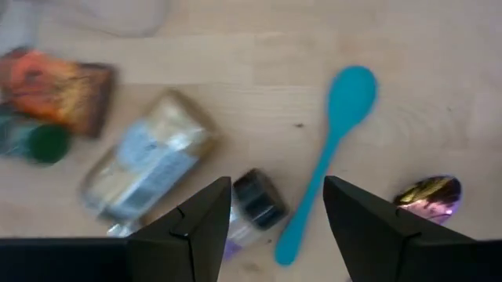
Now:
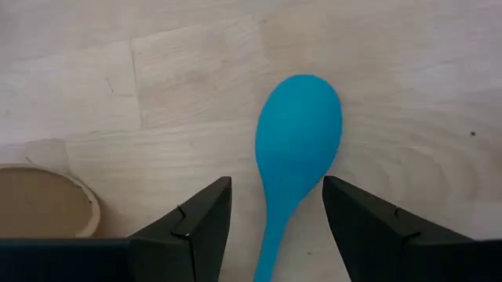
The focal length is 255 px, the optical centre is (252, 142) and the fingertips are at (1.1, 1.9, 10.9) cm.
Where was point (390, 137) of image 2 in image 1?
[403, 106]
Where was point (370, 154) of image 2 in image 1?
[390, 114]
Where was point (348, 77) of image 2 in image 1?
[384, 70]
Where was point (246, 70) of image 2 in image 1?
[323, 59]
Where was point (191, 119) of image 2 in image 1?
[284, 82]
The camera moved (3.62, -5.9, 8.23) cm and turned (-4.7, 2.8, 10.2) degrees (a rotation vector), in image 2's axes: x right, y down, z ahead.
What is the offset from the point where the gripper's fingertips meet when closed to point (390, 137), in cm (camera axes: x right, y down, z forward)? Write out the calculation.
Same point in image 1: (403, 106)
Lens distortion: small
With the camera's turn undone = (403, 106) rotated by (4.7, -2.8, -10.2) degrees = (379, 61)
Shift in y = 61 - 137 = -76 px
Pixels from centre = 61 - 142 = -81 px
Depth = (focal length * move down - pixels from centre * move ahead) / shift = (255 * (-5.9) - (-81) * 8.23) / (-76) = (-1504.5 - (-666.63)) / (-76) = -837.87 / (-76) = 11.0 cm
Right of the camera = (x - centre x) * depth / focal length = (390 - 252) * 11.0 / 255 = 6.0 cm
Down from the camera = (y - centre y) * depth / focal length = (137 - 142) * 11.0 / 255 = -0.2 cm
From the fingertips = (right, down, depth) - fingertips = (6.0, -0.2, 11.0) - (1.1, 1.9, 10.9) = (4.9, -2.1, 0.1) cm
Between the fingers? no
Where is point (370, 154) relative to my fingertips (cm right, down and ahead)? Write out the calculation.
Same point in image 1: (390, 114)
Lens distortion: small
With the camera's turn undone = (390, 114) rotated by (4.7, -2.8, -10.2) degrees = (368, 71)
Shift in y = 71 - 154 = -83 px
Pixels from centre = 71 - 142 = -71 px
Depth = (focal length * move down - pixels from centre * move ahead) / shift = (255 * (-5.9) - (-71) * 8.23) / (-83) = (-1504.5 - (-584.33)) / (-83) = -920.17 / (-83) = 11.1 cm
Right of the camera = (x - centre x) * depth / focal length = (370 - 252) * 11.1 / 255 = 5.1 cm
Down from the camera = (y - centre y) * depth / focal length = (154 - 142) * 11.1 / 255 = 0.5 cm
From the fingertips = (right, down, depth) - fingertips = (5.1, 0.5, 11.1) - (1.1, 1.9, 10.9) = (4.0, -1.4, 0.2) cm
Between the fingers? maybe
